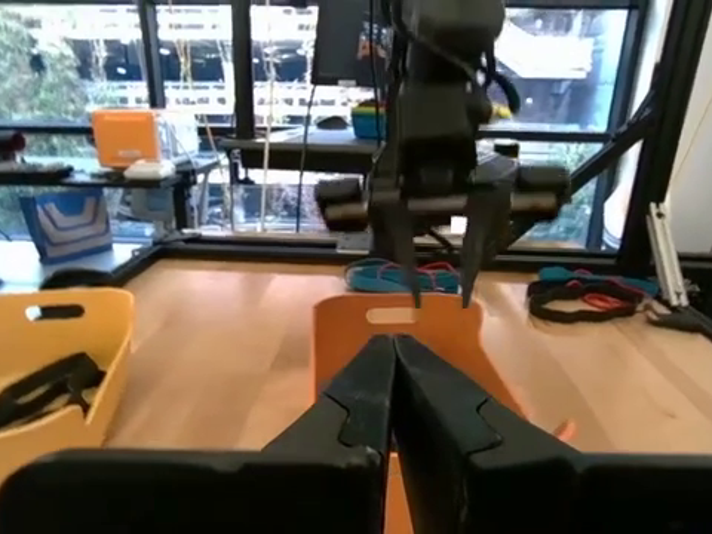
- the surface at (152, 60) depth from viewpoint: 312.4 cm
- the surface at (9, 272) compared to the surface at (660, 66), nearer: the surface at (660, 66)
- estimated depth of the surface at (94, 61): 312.3 cm
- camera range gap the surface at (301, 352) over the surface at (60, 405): 11.8 cm
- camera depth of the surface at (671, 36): 60.4 cm
